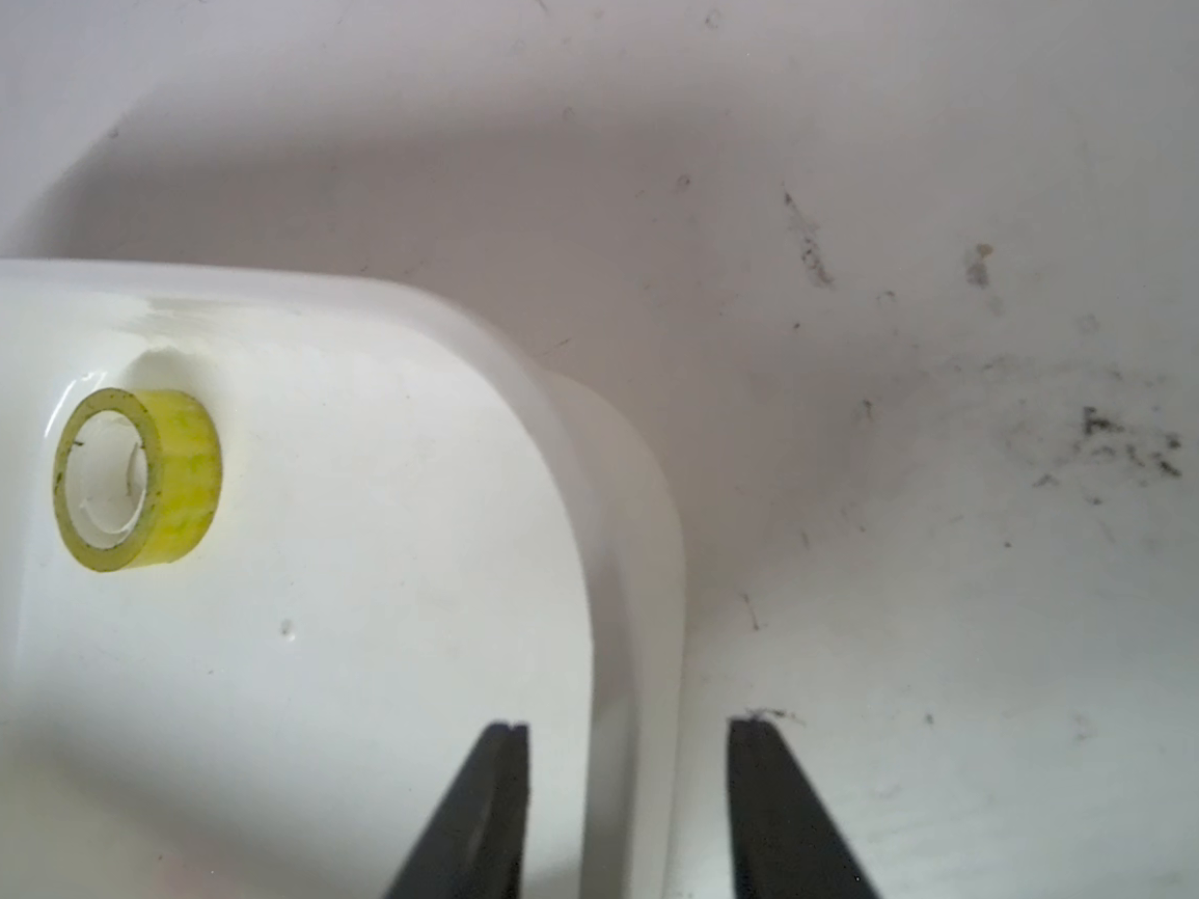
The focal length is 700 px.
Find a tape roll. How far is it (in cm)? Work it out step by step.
Pixel: (109, 496)
Endpoints: (53, 480), (220, 480)
Size in the image = 220 − 53 = 167 px
Actual size ≈ 5.0 cm
Depth = focal length × actual size ÷ size in the image = 700 × 5.0 ÷ 167 = 21.0 cm
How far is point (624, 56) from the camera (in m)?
0.17
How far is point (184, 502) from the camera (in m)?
0.20
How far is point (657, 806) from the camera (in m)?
0.15
